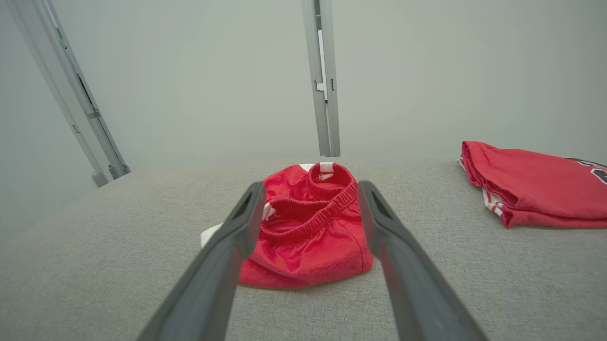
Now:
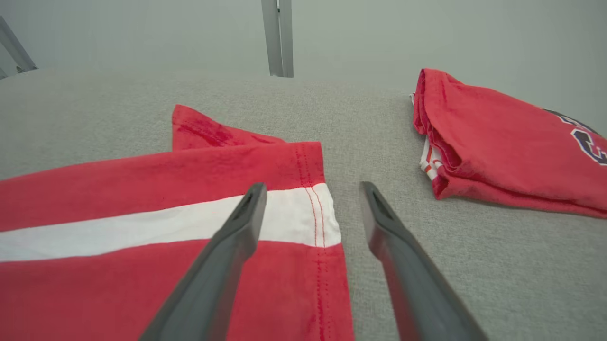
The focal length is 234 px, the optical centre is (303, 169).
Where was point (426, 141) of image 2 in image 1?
[483, 191]
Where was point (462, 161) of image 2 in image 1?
[518, 199]
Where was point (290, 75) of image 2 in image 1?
[337, 154]
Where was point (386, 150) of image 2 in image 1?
[456, 200]
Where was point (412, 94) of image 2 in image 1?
[459, 160]
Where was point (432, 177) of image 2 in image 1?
[499, 213]
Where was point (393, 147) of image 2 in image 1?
[460, 197]
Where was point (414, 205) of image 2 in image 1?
[493, 234]
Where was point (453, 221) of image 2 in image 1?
[525, 241]
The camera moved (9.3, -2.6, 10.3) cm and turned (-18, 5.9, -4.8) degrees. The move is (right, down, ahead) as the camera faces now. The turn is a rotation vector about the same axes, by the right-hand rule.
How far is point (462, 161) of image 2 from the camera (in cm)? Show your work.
In image 1: (518, 199)
Lens distortion: too large to triangulate
Estimated depth ~ 17.3 cm
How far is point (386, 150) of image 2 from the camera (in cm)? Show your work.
In image 1: (456, 200)
Lens distortion: small
Without the rotation = (456, 200) rotated by (18, -5.9, 4.8) degrees = (424, 137)
Disparity in x = 424 - 386 = 38 px
Pixels from centre = 424 - 303 = 121 px
Depth = (focal length * move right - pixels from centre * move ahead) / disparity = (234 * 9.3 - 121 * 10.3) / 38 = (2176.2 - 1246.3) / 38 = 929.9 / 38 = 24.5 cm
